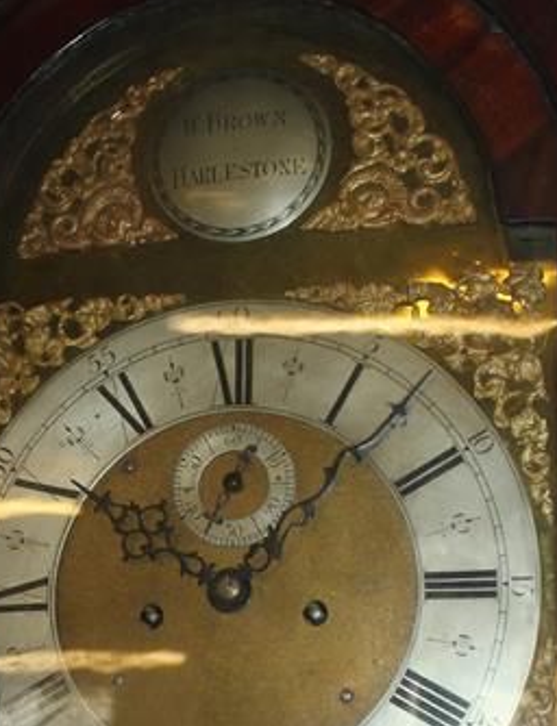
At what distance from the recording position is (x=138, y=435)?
1.23 metres

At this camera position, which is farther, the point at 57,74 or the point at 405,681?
the point at 57,74

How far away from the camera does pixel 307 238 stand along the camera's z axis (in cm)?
125

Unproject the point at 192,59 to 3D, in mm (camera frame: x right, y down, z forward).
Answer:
(-62, -217, 1323)

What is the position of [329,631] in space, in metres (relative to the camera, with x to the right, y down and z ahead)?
(0.03, 0.17, 1.15)

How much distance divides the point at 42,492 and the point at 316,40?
0.37 m

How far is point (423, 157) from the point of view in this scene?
4.13 ft

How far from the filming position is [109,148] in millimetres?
1313

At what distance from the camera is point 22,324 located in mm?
1283

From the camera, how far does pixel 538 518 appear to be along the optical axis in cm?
114

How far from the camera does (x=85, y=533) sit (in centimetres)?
121

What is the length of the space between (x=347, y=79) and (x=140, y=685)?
45 centimetres

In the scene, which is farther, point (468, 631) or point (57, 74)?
point (57, 74)

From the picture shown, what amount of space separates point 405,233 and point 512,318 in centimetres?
10

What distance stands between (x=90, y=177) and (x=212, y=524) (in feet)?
0.92

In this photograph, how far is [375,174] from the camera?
1.26m

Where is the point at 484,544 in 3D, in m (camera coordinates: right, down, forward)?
(0.13, 0.11, 1.15)

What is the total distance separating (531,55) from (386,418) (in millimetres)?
258

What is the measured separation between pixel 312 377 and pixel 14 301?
0.75 feet

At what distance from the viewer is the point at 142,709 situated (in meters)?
1.16
